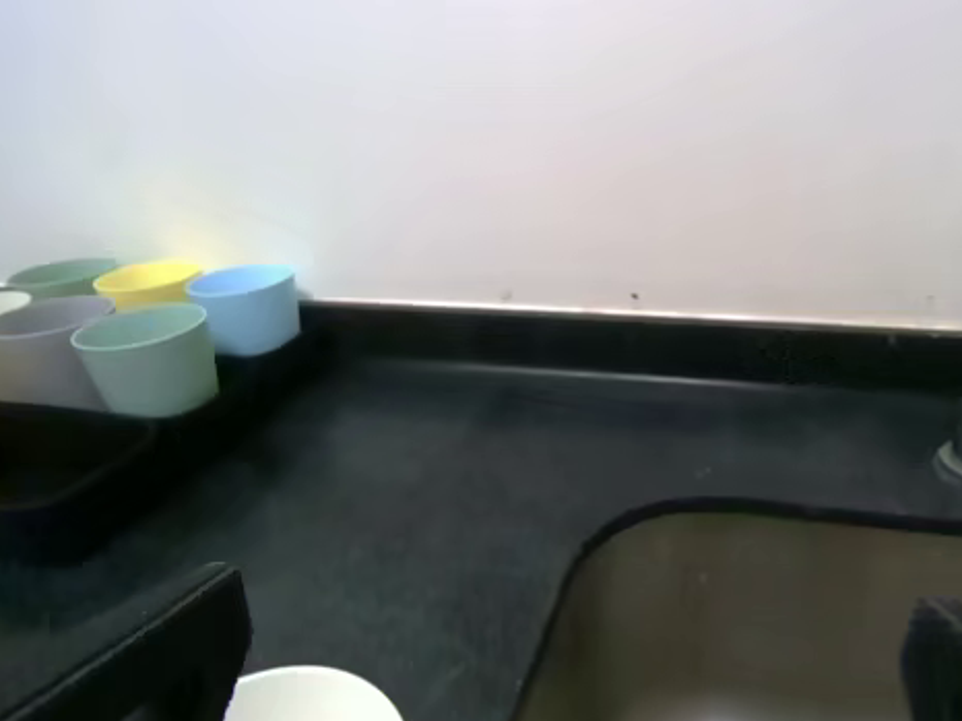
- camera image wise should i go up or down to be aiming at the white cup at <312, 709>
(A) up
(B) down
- (B)
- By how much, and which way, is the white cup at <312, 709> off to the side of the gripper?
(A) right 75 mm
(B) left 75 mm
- (B)
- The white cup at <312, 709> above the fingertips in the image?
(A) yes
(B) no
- (B)
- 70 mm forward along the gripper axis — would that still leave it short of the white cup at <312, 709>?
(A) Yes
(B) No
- (B)
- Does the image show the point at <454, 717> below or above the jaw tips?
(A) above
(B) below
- (B)
